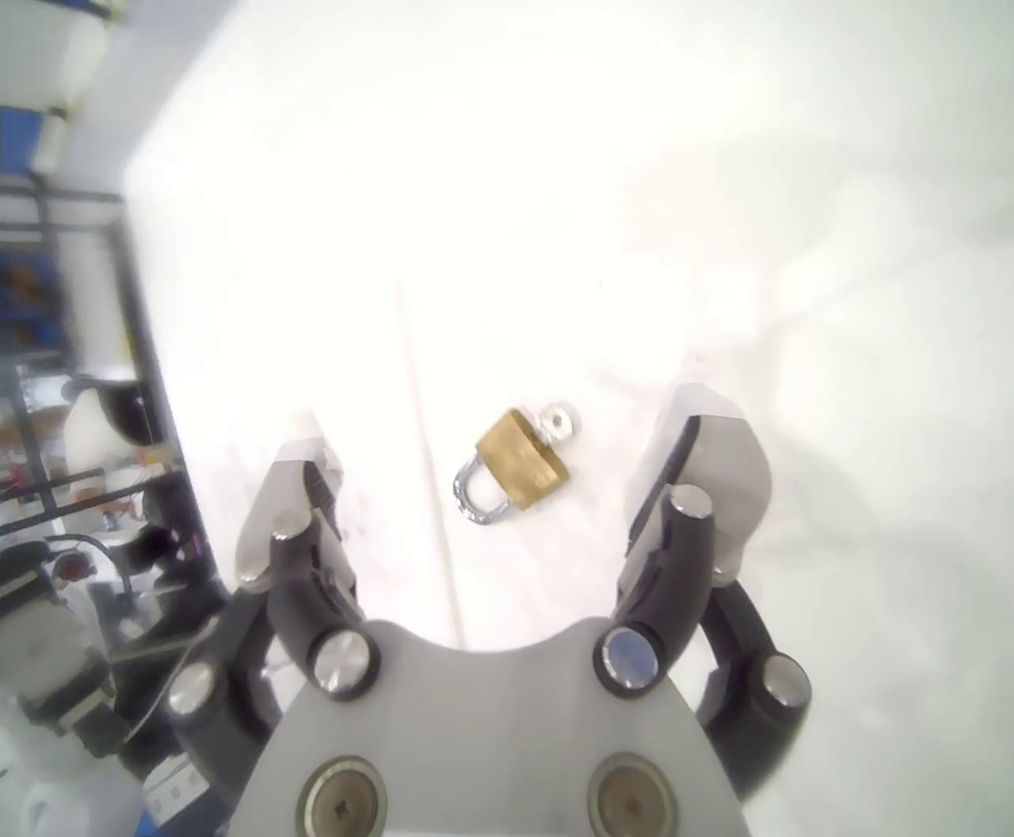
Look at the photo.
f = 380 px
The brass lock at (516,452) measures 0.04m across.
